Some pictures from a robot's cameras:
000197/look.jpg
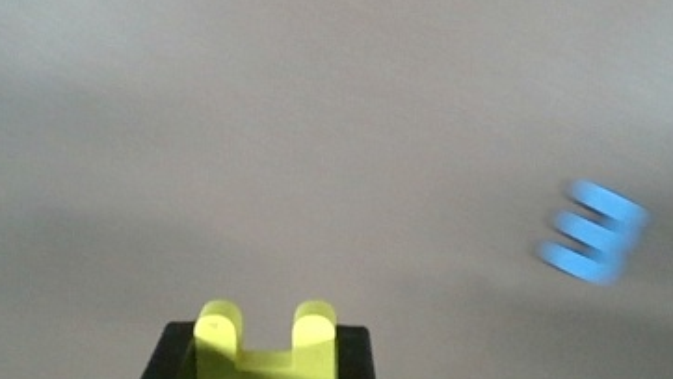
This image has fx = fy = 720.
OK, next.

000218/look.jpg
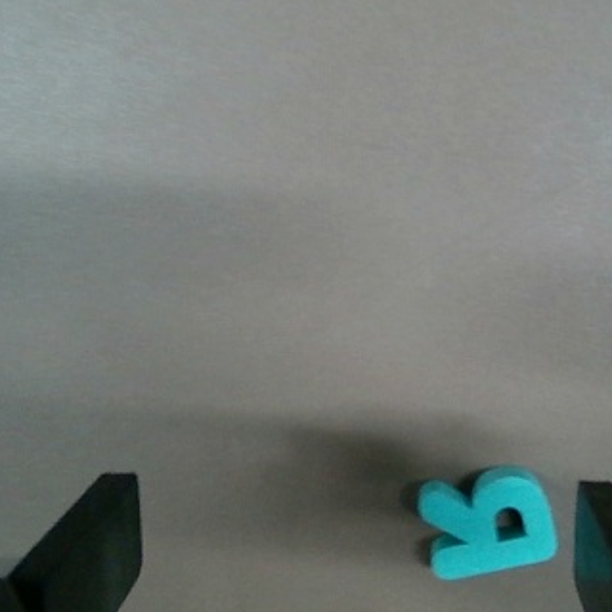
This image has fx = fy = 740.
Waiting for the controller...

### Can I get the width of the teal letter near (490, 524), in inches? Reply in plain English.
It's about 1.2 in across.

